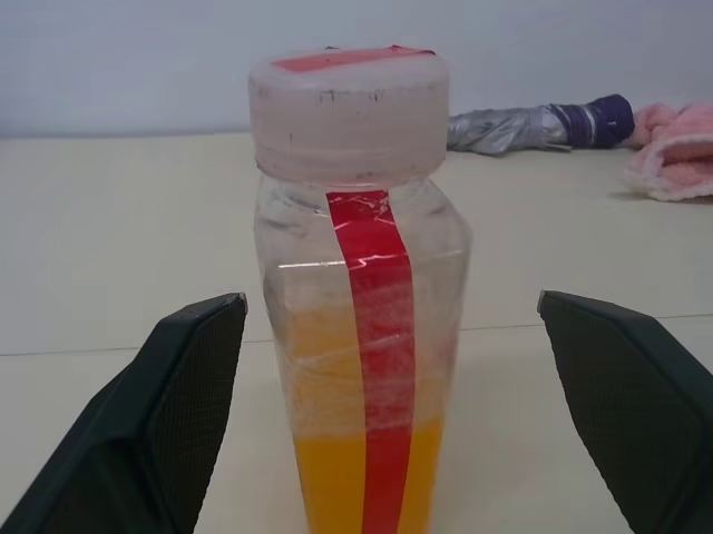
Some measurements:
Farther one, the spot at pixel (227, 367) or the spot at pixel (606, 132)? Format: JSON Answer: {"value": "spot at pixel (606, 132)"}
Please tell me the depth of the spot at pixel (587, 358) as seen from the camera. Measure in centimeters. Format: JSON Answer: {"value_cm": 8.2}
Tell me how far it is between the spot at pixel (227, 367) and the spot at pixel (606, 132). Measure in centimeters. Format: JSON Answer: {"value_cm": 52.8}
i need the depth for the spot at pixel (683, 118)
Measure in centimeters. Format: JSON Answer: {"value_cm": 46.1}
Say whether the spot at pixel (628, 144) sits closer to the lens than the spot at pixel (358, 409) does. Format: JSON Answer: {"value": false}
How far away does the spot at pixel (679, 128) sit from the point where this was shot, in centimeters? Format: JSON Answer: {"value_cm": 44.8}
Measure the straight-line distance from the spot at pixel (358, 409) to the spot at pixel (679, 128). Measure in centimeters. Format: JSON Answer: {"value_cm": 51.4}
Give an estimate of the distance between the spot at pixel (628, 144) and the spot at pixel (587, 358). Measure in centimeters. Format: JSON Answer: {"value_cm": 51.6}
